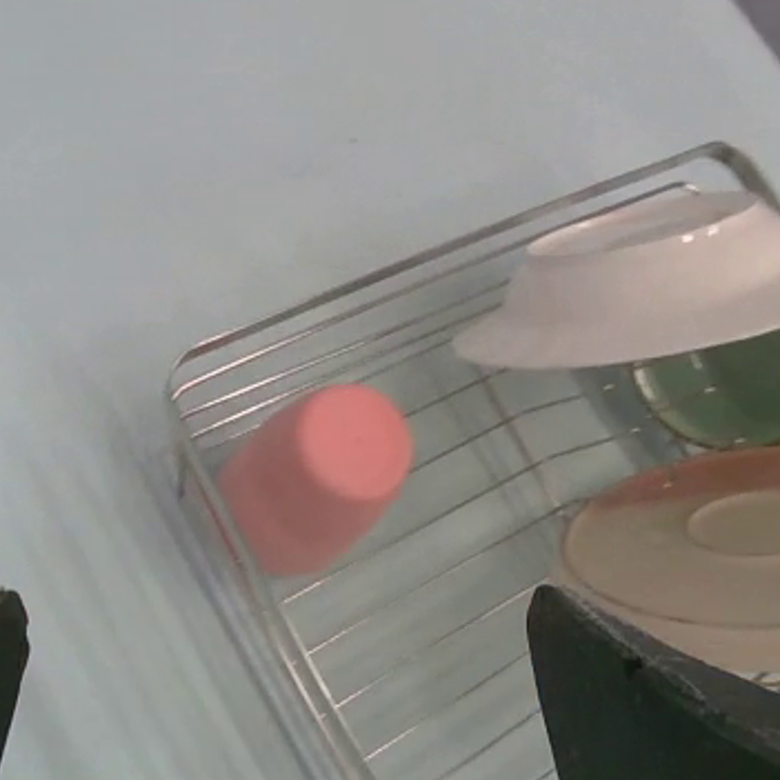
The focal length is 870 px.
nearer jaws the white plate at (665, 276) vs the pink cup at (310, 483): The pink cup.
